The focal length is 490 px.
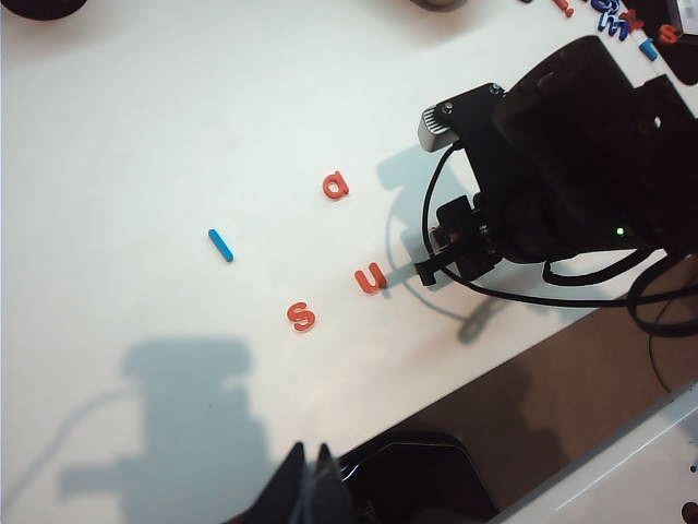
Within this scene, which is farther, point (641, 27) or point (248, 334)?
point (641, 27)

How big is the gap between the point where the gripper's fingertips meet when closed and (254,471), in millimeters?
322

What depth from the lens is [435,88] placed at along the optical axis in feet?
1.641

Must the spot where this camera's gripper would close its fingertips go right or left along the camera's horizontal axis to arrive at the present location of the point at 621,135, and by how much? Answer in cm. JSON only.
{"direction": "right", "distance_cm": 13.0}

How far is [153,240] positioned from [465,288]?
27.5 centimetres

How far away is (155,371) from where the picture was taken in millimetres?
392

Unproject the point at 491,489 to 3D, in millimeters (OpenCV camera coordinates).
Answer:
(293, 498, 1097)

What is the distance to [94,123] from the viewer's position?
435mm

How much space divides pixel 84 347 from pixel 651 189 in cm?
39.6

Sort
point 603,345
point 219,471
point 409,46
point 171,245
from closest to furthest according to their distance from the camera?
1. point 219,471
2. point 171,245
3. point 409,46
4. point 603,345

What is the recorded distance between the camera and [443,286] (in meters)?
0.447

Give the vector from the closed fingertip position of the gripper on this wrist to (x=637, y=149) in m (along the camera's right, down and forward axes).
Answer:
(0.137, -0.090, 0.134)

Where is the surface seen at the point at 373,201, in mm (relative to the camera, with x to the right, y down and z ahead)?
(14, -58, 458)

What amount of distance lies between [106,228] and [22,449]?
177 millimetres

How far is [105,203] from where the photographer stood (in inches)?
16.50

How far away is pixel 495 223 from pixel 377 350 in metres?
0.154

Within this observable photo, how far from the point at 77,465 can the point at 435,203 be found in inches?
14.24

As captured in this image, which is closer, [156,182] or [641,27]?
[156,182]

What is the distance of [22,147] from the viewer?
420 mm

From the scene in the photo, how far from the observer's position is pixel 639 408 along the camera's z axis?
1203 mm

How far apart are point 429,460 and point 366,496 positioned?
0.143m

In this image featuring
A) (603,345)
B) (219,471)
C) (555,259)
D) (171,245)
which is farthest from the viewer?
(603,345)

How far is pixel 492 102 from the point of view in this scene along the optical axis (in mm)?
341

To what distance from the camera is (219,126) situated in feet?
1.488

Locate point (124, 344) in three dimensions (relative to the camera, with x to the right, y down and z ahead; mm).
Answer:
(-184, 64, 393)

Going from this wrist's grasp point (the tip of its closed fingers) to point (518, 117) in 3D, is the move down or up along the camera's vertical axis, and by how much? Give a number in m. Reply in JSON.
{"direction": "up", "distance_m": 0.109}
